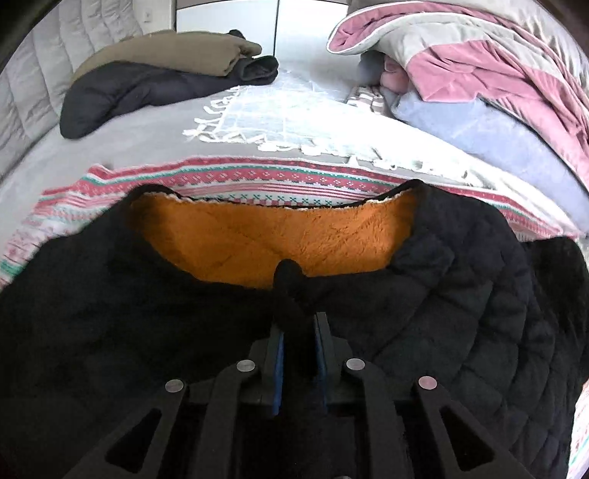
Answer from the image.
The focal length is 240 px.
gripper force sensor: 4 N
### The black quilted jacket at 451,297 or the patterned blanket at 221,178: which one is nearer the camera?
The black quilted jacket

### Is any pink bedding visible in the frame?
Yes, at the top right.

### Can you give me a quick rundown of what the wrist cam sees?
A black quilted garment with an orange-brown lining is spread out in front, with the dark gripper jaws over it. Behind it are a white cloth with red and green patterned bands, a white fringed textile, a folded dark bundle and a pile of pink, white and grey bedding.

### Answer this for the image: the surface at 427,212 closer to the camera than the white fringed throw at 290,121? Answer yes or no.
Yes

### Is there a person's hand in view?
No, I don't see a hand anywhere in the photo.

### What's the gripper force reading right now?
4 N

